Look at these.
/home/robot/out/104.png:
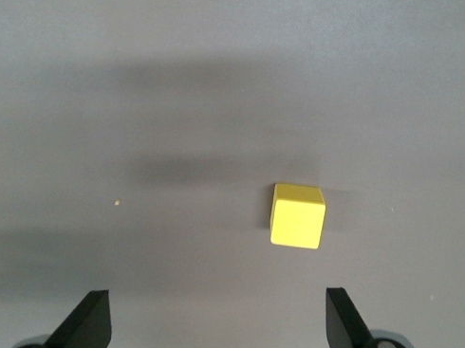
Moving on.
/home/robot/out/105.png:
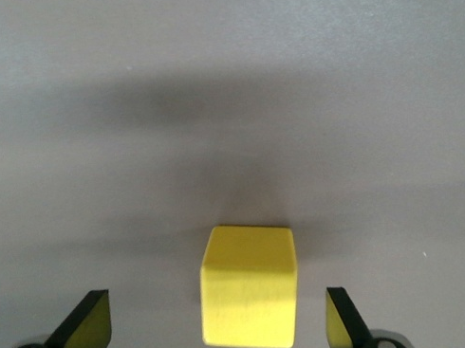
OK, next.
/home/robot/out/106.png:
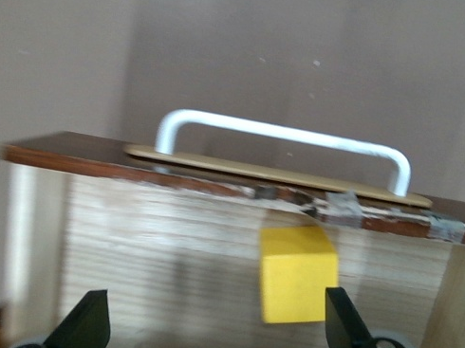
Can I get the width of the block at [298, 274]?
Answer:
49 mm
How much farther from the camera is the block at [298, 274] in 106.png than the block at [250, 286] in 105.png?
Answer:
38 mm
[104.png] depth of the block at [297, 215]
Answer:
371 mm
